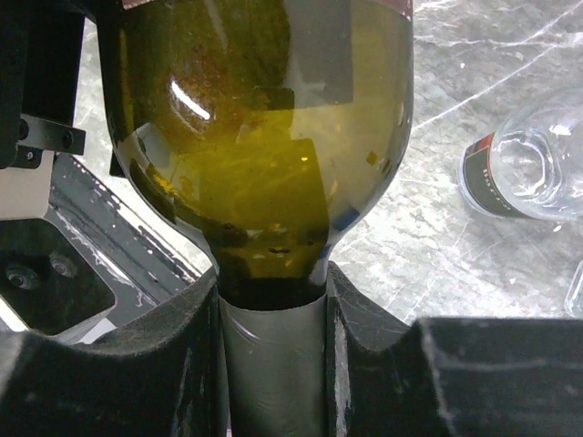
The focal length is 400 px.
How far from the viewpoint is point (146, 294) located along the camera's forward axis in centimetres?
45.7

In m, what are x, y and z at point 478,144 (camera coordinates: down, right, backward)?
(-0.062, 0.156, -0.326)

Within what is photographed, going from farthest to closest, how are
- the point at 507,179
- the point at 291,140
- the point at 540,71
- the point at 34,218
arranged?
the point at 540,71
the point at 507,179
the point at 34,218
the point at 291,140

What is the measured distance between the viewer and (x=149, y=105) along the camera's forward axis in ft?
0.266

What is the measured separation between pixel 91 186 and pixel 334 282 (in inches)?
17.30

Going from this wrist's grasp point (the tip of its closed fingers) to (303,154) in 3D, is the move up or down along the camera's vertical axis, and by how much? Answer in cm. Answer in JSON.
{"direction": "up", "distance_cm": 3.1}

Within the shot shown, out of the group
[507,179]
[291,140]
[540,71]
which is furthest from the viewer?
[540,71]

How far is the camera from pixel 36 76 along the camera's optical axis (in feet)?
0.435

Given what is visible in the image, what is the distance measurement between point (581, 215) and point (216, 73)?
280 millimetres

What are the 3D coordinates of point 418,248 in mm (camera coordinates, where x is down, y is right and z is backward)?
(32, 132, -407)

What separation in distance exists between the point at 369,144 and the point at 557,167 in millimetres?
225

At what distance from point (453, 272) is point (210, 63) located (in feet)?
1.257

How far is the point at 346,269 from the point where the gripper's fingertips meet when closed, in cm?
28.1

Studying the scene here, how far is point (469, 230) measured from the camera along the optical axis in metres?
0.398

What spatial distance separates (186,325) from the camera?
8.2 cm

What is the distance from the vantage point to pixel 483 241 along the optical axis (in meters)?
0.396

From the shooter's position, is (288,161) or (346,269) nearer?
(288,161)

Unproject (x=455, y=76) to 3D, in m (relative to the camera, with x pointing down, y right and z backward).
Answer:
(-0.144, 0.167, -0.396)

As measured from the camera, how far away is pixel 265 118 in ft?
0.250

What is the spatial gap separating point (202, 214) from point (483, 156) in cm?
27.9

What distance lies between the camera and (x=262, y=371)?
0.105 m

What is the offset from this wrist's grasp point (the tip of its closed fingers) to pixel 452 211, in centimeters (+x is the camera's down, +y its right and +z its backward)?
(-2.5, 16.7, -25.1)

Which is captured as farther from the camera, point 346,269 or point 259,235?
point 346,269

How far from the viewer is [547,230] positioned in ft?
1.262

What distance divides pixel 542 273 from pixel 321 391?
366 mm

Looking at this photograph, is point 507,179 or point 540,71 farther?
point 540,71

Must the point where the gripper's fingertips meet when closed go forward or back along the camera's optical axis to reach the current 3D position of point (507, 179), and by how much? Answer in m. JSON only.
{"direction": "forward", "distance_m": 0.127}
